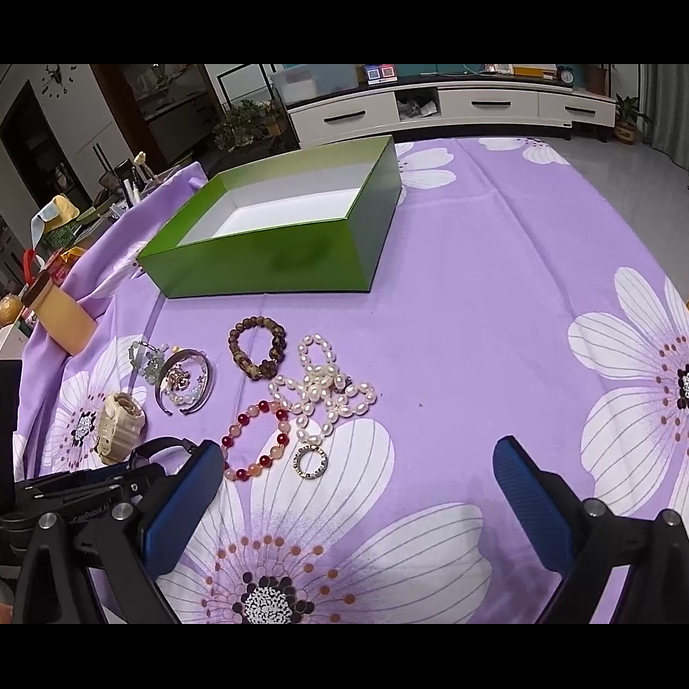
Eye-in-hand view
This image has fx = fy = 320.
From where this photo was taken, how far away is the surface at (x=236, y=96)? 157.0 cm, roughly.
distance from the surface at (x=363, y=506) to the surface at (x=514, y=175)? 42.2 cm or so.
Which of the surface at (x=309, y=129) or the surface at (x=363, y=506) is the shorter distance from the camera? The surface at (x=363, y=506) is closest.
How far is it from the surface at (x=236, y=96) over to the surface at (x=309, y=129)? Just about 65.7 cm.
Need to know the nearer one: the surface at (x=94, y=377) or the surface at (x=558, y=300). The surface at (x=558, y=300) is the nearer one.
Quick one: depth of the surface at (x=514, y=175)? The depth is 34.3 cm.
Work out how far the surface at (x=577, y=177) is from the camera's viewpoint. Close to 31.6 cm.
